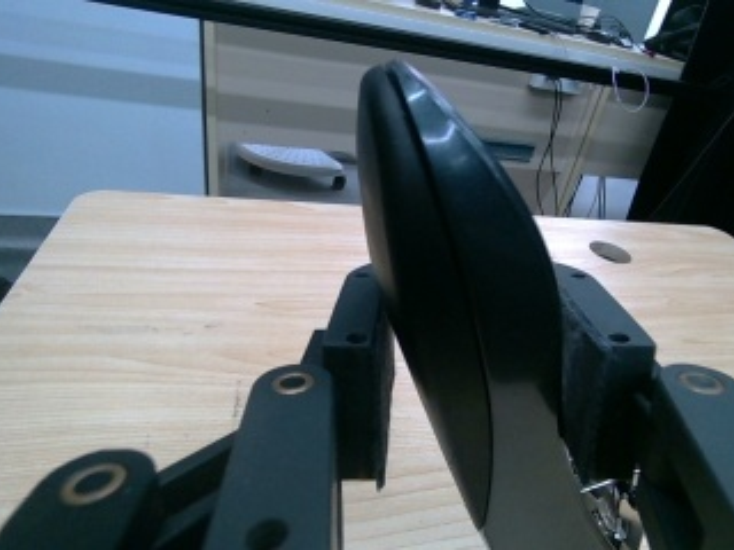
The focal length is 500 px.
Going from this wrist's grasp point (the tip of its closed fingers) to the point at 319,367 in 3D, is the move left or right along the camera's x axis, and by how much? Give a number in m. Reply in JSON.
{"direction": "left", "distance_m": 0.027}

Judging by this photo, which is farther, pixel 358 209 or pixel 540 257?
pixel 358 209

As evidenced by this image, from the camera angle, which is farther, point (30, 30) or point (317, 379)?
point (30, 30)

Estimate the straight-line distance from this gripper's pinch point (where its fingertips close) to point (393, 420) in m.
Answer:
0.21

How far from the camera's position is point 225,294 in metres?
0.39

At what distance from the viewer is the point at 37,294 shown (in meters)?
0.36

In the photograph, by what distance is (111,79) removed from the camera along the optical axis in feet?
4.13

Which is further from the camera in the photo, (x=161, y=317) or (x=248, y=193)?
(x=248, y=193)

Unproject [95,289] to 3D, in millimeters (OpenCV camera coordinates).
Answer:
(-193, 11, 376)

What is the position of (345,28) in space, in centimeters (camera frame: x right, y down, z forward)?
(-4.3, -51.2, 103.9)

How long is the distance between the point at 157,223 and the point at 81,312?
0.13m

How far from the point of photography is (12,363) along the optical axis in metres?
0.31

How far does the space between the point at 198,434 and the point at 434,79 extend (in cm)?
138.0

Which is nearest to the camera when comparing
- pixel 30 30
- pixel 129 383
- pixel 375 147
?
pixel 375 147

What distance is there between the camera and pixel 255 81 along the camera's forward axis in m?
1.37

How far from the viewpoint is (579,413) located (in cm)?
8.1

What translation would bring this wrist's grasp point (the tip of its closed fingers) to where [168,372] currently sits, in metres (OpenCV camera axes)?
(-0.141, 0.052, 0.205)

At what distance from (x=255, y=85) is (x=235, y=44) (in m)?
0.11

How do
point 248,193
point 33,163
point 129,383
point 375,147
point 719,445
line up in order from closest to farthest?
1. point 719,445
2. point 375,147
3. point 129,383
4. point 33,163
5. point 248,193

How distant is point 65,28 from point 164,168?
36.8 centimetres

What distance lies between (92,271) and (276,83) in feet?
3.69

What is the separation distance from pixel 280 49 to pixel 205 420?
1.25 meters

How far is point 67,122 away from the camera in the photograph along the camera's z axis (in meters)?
1.30

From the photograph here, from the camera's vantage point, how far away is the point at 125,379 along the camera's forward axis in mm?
309

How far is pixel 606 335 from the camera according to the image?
7.5cm

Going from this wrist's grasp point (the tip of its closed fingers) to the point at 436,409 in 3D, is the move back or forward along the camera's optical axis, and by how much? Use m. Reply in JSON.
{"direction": "back", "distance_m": 0.030}

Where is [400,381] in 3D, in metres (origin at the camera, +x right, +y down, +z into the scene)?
(0.023, 0.071, 0.334)
